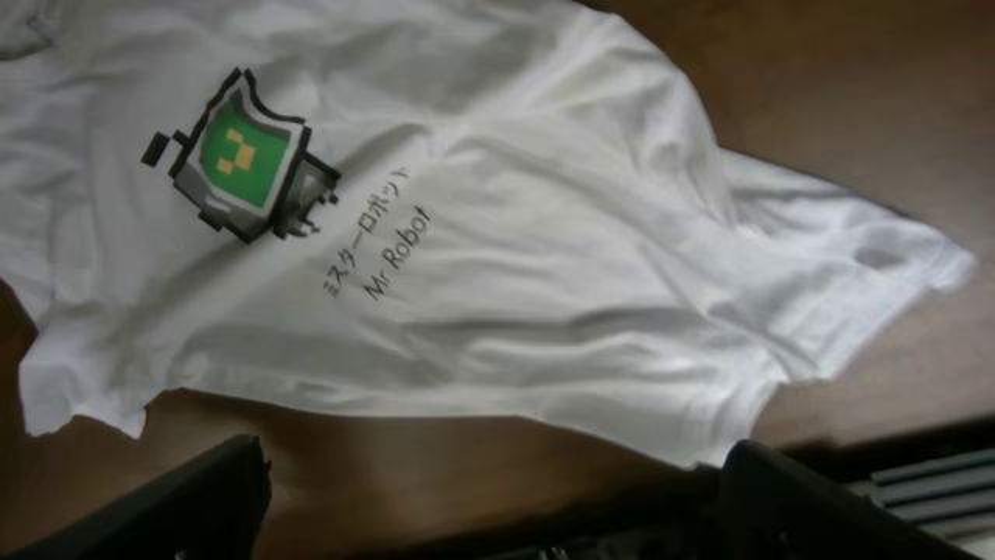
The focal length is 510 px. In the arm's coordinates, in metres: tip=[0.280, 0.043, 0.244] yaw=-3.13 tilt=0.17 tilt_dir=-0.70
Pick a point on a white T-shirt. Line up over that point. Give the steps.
White T-shirt: at (568, 271)
Where the gripper would land: (545, 211)
Offset right in the picture ≈ 0.017 m
Offset up in the picture ≈ -0.041 m
Picture right, in the arm's axes = (cos(yaw), sin(yaw)) = (cos(-3.13), sin(-3.13)) = (-1.000, -0.012)
Picture up, in the arm's axes = (-sin(yaw), cos(yaw)) = (0.012, -1.000)
Move = offset right × picture right + offset up × picture up = 0.017 × (-1.000, -0.012) + (-0.041) × (0.012, -1.000) = (-0.017, 0.041) m
Goal = tip + move = (0.280, 0.043) + (-0.017, 0.041) = (0.263, 0.084) m
Length of the move = √((-0.017)² + 0.041²) = 0.044 m
Lined up before moving (within 0.02 m)? 0.044 ≥ 0.02, so no
